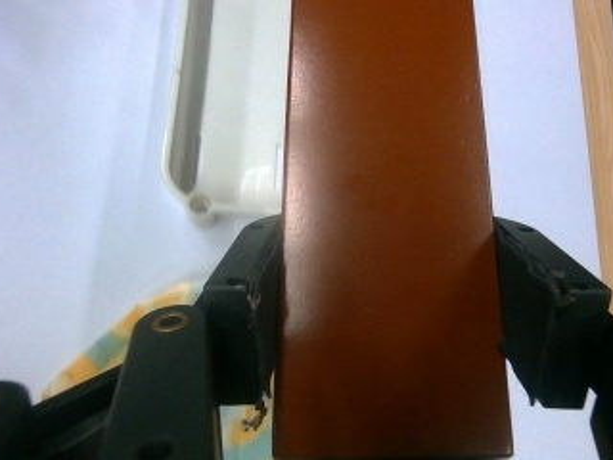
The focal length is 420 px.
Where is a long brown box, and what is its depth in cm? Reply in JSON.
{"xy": [391, 368], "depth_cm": 7.6}
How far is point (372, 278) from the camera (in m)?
0.080
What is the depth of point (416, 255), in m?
0.082
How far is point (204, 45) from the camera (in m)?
0.301
